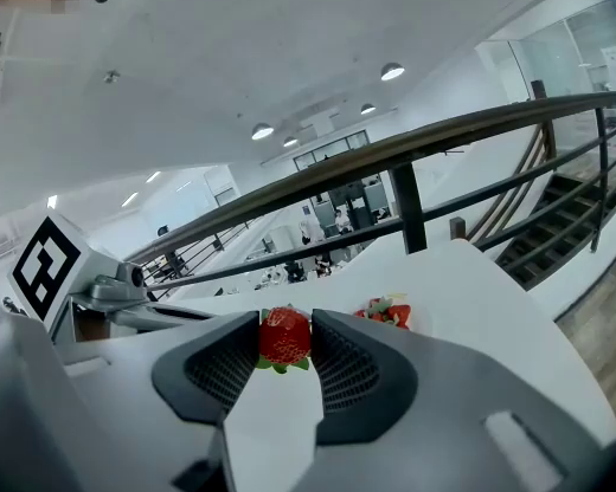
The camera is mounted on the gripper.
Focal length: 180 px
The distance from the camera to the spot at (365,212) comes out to 26 feet.
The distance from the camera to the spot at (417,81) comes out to 12 feet.
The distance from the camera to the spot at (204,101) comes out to 8 feet.
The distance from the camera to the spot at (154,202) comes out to 17 feet.
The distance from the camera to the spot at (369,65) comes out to 10 feet.
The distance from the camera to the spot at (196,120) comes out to 10 feet.
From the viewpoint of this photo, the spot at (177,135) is 9 feet away.
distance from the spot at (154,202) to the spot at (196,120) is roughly 14 feet
